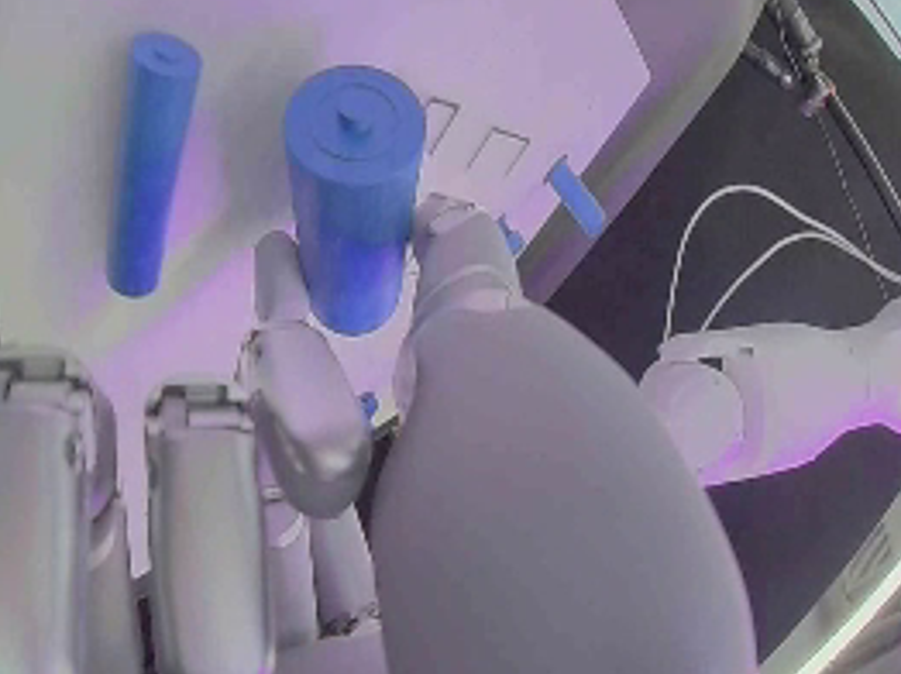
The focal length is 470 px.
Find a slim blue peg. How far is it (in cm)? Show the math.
Pixel: (149, 159)
Edge pixels: (139, 298), (167, 35)
Size in the image = √((167 - 139)² + (298 - 35)²) = 264 px
Actual size ≈ 5.0 cm
Distance from the camera = focal length × actual size / size in the image = 470 × 5.0 / 264 = 8.9 cm
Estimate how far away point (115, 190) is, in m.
0.087
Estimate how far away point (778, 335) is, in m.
0.346
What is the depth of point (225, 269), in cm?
14.4
